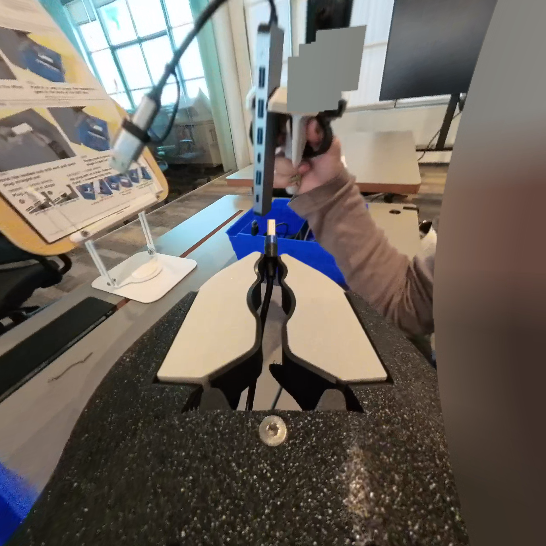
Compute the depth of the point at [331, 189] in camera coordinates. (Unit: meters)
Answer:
0.30 meters
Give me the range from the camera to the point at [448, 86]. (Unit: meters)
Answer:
2.00 meters
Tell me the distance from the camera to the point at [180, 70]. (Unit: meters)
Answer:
3.93 meters
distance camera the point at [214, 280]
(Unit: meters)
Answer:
0.10 meters
